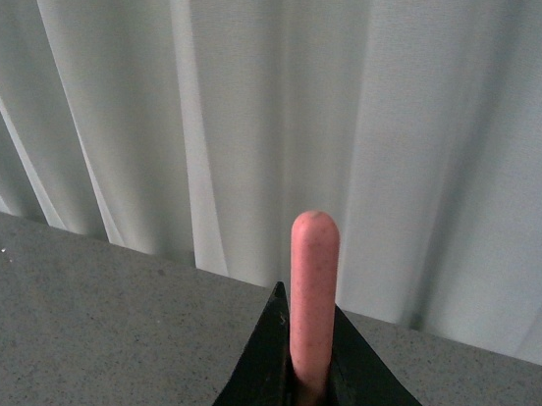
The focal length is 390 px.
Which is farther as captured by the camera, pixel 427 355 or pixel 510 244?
pixel 427 355

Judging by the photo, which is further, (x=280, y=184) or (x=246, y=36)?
(x=280, y=184)

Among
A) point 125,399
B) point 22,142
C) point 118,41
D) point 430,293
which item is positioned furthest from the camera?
point 22,142

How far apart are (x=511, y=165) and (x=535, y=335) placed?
0.614 ft

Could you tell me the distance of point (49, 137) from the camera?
0.521 m

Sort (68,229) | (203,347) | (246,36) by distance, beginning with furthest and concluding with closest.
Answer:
(68,229) → (203,347) → (246,36)

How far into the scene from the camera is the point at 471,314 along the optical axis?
0.423 metres

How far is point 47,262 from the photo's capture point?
551 mm

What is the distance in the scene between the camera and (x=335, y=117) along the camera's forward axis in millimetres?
393

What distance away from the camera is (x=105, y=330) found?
45.1 centimetres

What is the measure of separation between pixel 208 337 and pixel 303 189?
0.683ft

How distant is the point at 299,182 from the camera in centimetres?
48.2

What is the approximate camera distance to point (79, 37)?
39.4cm

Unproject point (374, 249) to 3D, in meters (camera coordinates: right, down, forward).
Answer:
(0.108, 0.049, 0.412)

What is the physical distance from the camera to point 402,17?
285 millimetres

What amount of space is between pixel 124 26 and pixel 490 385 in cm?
52.0

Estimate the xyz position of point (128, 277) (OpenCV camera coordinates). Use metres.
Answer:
(-0.197, 0.102, 0.528)

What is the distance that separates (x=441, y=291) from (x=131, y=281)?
1.275 ft

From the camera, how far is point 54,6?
376 millimetres

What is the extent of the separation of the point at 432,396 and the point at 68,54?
0.508 meters

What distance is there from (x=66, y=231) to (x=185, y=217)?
224 mm

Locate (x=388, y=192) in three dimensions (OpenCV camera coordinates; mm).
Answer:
(109, -10, 370)

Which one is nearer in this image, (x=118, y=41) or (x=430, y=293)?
(x=118, y=41)
